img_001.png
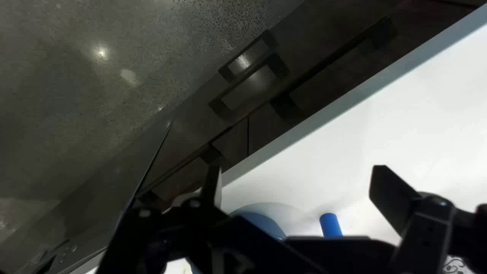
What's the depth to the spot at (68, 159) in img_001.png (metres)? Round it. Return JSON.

{"value_m": 1.5}

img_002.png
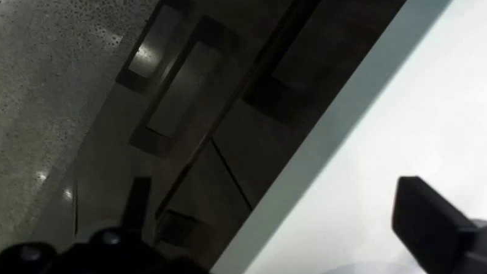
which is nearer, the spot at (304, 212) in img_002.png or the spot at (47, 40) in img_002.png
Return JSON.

{"value": "spot at (304, 212) in img_002.png"}

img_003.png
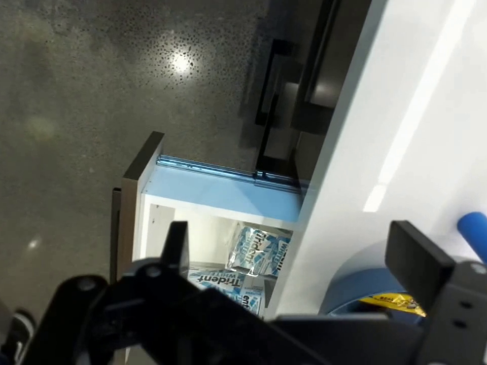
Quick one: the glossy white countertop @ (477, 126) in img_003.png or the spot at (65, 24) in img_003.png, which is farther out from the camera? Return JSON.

{"value": "spot at (65, 24) in img_003.png"}

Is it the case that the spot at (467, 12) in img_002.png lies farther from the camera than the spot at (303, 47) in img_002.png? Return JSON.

{"value": false}

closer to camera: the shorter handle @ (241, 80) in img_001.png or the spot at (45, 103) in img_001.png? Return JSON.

{"value": "shorter handle @ (241, 80) in img_001.png"}

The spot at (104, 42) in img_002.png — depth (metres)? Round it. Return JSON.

{"value_m": 1.1}

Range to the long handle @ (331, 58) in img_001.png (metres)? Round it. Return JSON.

{"value_m": 0.5}

